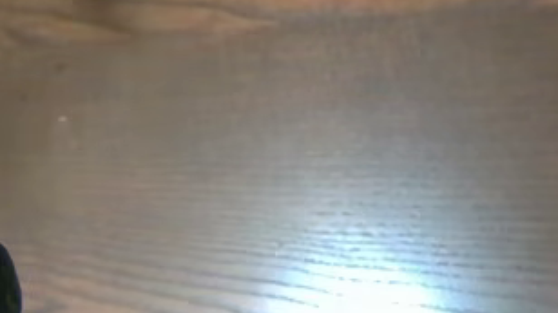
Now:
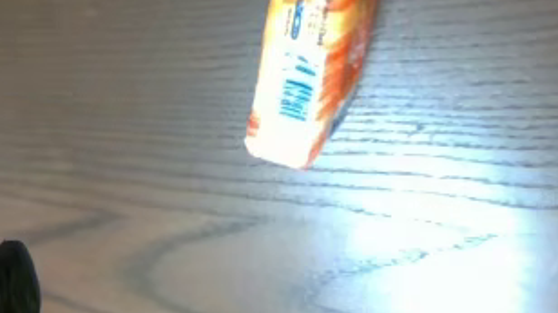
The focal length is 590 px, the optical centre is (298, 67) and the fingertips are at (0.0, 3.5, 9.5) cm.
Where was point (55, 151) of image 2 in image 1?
[28, 247]
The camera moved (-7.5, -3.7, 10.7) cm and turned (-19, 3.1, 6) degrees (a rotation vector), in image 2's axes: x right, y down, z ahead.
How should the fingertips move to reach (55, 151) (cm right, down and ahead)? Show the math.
In image 1: (28, 247)
Lens distortion: small
Without the rotation = (28, 247) rotated by (19, -3.1, -6) degrees = (13, 76)
Shift in y = 76 - 151 = -75 px
Pixels from centre = 76 - 67 = 9 px
Depth = (focal length * move down - pixels from centre * move ahead) / shift = (590 * (-3.7) - 9 * 10.7) / (-75) = (-2183 - 96.3) / (-75) = -2279.3 / (-75) = 30.4 cm
Right of the camera = (x - centre x) * depth / focal length = (55 - 298) * 30.4 / 590 = -12.5 cm
Down from the camera = (y - centre y) * depth / focal length = (151 - 67) * 30.4 / 590 = 4.3 cm
From the fingertips = (right, down, depth) - fingertips = (-12.5, 4.3, 30.4) - (0.0, 3.5, 9.5) = (-12.5, 0.8, 20.9) cm
Between the fingers? no
